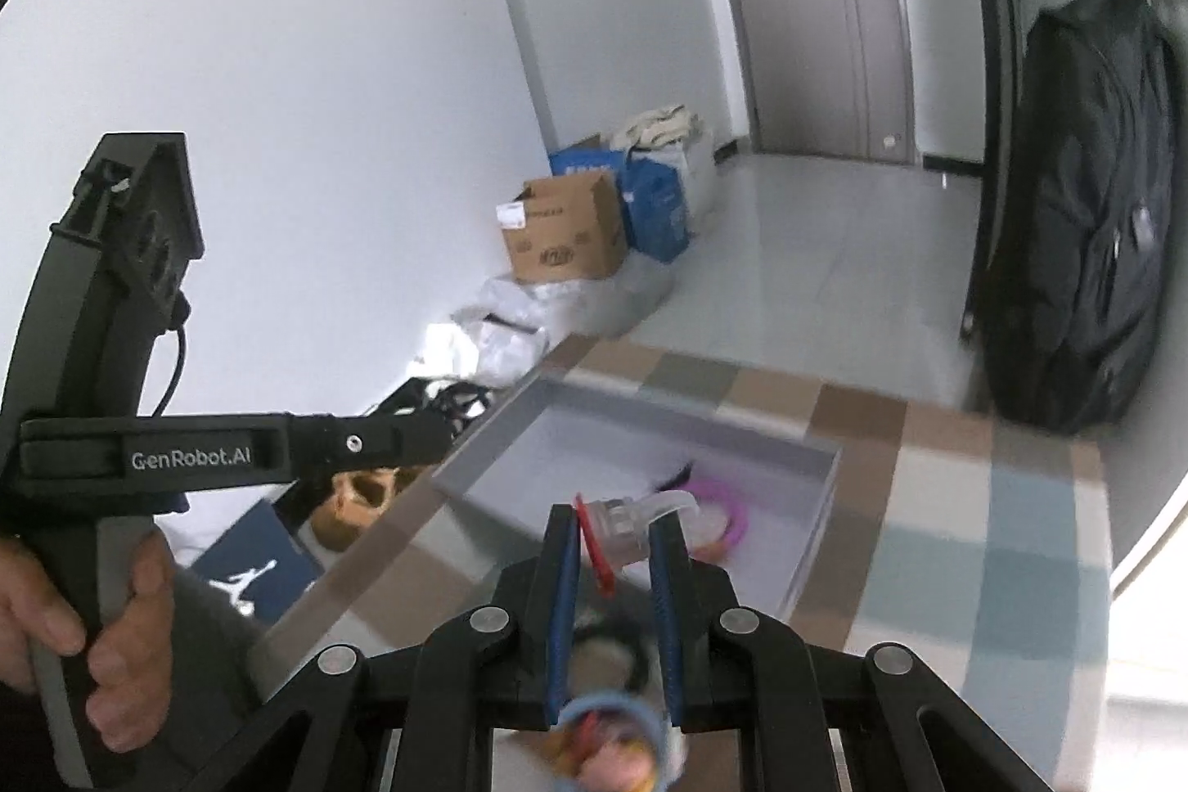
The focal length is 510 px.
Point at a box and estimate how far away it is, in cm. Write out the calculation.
Location: (563, 230)
Endpoints: (505, 239), (621, 220)
Size in the image = sqrt((621 - 505)**2 + (239 - 220)**2) = 118 px
Physical size ~ 28.5 cm
Distance from the camera = focal length * physical size / size in the image = 510 * 28.5 / 118 = 123.2 cm
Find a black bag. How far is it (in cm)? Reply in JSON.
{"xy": [1036, 304], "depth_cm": 33.6}
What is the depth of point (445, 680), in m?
0.061
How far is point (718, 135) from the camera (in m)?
2.161
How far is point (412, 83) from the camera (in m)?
0.913
